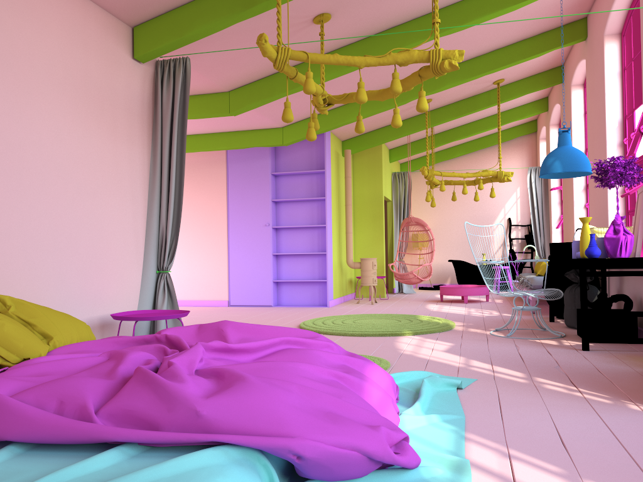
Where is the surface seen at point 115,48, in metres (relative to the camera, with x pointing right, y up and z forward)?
(-1.74, 1.69, 4.72)

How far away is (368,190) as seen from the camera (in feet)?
37.8

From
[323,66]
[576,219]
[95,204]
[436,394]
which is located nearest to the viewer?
[436,394]

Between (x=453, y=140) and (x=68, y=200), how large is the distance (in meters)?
9.49

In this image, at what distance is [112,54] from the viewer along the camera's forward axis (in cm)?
467

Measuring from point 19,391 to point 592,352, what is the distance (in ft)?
14.6

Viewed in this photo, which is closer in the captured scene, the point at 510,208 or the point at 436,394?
the point at 436,394

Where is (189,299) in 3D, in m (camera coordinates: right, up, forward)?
(-2.40, -0.95, 10.12)

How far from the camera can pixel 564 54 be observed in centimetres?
913

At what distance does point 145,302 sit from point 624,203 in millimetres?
5621

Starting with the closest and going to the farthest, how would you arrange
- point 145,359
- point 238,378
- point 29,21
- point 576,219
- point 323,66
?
point 238,378 → point 145,359 → point 29,21 → point 323,66 → point 576,219

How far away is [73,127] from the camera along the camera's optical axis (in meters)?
4.20

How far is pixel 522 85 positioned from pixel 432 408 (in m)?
8.22

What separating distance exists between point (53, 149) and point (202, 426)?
9.51ft

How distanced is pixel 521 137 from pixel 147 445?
535 inches

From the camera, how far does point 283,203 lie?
992 centimetres

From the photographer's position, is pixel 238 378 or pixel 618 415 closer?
pixel 238 378

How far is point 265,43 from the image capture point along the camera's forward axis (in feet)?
13.6

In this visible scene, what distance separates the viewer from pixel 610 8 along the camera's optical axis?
6.47 m

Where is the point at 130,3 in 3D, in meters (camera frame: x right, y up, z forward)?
(-1.58, 2.01, 4.59)

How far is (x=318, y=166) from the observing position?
976 cm

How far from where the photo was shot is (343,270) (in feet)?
34.6

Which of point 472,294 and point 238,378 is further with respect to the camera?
point 472,294
